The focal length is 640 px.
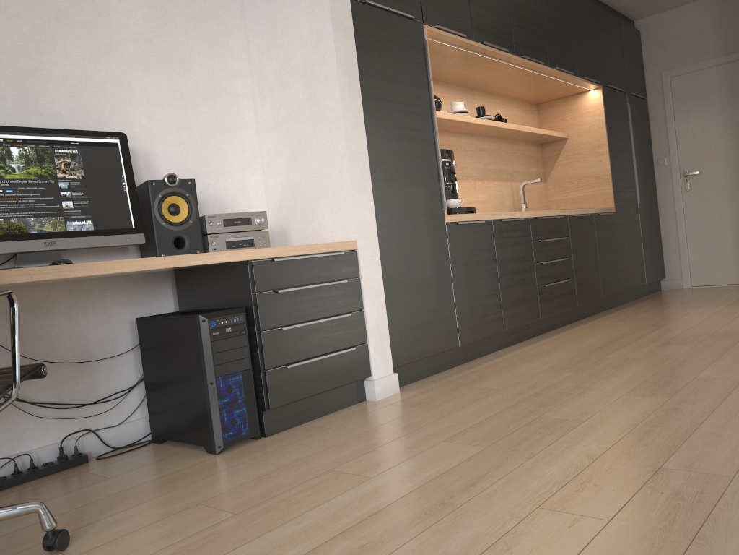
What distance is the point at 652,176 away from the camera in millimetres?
6328

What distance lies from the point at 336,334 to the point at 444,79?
101 inches

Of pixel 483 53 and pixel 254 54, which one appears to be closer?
pixel 254 54

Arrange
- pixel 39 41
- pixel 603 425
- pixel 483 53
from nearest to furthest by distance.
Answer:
pixel 603 425
pixel 39 41
pixel 483 53

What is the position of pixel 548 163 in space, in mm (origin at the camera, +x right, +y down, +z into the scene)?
(1635, -1036, 5835)

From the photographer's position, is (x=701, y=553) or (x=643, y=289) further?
(x=643, y=289)

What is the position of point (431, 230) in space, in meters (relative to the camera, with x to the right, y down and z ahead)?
(0.33, -0.25, 3.42)

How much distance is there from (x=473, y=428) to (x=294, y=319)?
33.1 inches

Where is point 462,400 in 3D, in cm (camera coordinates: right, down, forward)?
(40, 53, 278)

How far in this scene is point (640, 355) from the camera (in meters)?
3.31

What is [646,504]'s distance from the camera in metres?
1.53

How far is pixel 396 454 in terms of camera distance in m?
2.14

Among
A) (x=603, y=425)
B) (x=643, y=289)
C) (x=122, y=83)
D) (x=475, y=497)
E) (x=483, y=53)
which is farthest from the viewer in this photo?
(x=643, y=289)

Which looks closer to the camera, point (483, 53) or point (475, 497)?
point (475, 497)

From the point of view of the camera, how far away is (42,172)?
236cm

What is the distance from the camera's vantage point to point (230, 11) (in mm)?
3254

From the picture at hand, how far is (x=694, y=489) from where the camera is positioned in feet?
5.19

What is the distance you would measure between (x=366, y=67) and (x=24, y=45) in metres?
1.47

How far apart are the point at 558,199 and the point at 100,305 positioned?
170 inches

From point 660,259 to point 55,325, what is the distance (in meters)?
5.65

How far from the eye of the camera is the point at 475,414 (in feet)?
8.29

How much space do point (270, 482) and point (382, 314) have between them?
121 cm

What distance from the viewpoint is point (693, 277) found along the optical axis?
6.28 m
